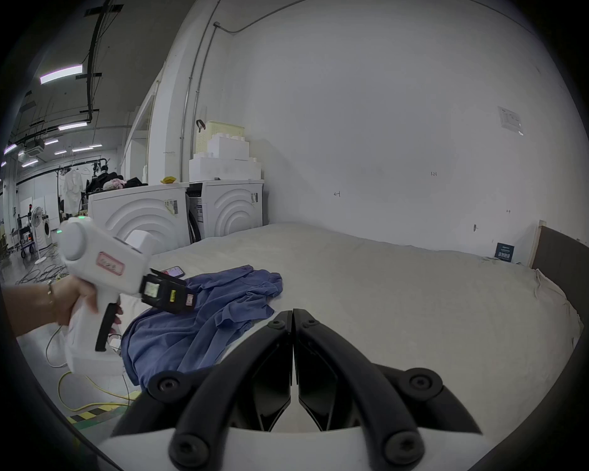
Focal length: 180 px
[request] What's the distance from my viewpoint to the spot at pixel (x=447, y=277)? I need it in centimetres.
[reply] roughly 53.4 cm
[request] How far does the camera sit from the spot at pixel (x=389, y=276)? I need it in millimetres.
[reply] roughly 583 mm
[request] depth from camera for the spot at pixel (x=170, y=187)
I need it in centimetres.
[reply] roughly 76.9 cm
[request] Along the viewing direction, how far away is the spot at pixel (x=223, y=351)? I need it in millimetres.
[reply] roughly 285 mm
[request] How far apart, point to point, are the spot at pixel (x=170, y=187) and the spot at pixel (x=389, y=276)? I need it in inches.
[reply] roughly 42.9 in
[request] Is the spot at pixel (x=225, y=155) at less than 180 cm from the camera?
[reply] yes
